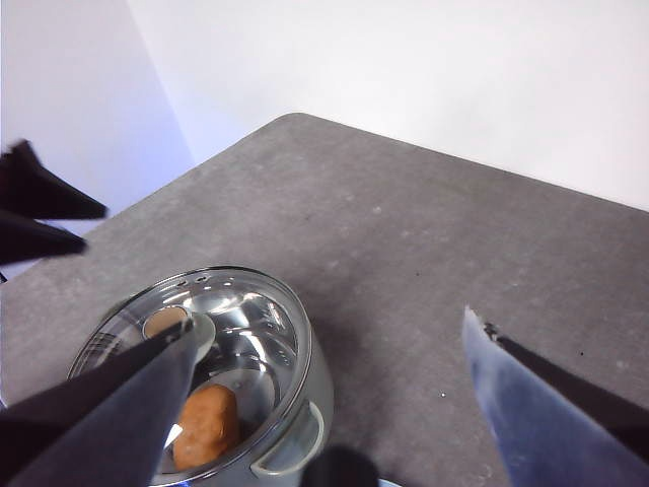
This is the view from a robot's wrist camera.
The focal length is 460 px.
Prompt: From the camera's view, if the gripper moved a little leftward, would the space between it and the potato located at (205, 424) get larger or smaller? Answer in JSON.
Response: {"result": "smaller"}

Prompt: If this photo were flipped vertically, would the potato located at (205, 424) appear on the left or right side of the gripper? Answer in JSON.
Response: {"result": "left"}

